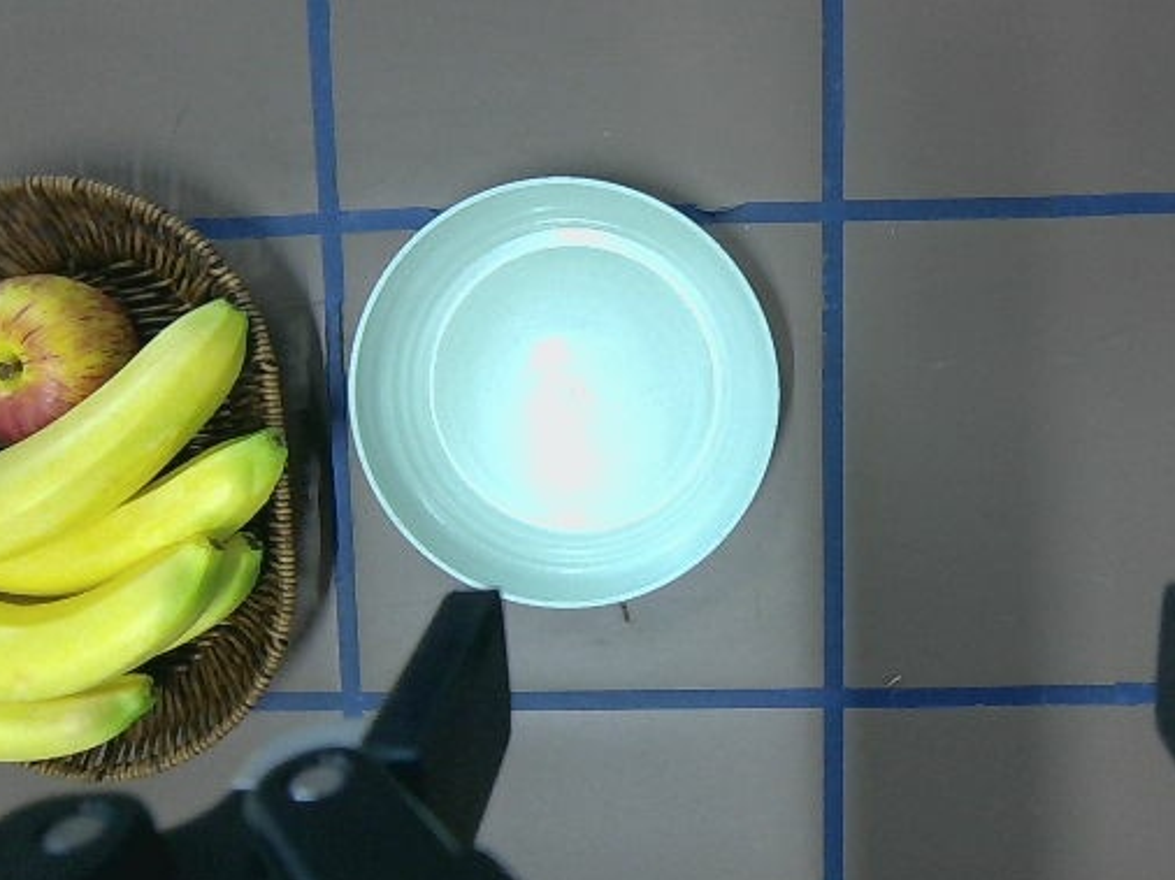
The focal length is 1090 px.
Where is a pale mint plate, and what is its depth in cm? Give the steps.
Position in the image: (565, 379)
Opposite edges: (361, 324), (767, 459)
Apparent size = √((767 - 361)² + (459 - 324)²) = 428 px
True size ≈ 19.6 cm
Depth = focal length · true size / apparent size = 1090 · 19.6 / 428 = 49.9 cm
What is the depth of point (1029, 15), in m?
0.497
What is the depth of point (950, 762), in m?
0.535
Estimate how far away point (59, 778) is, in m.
0.544
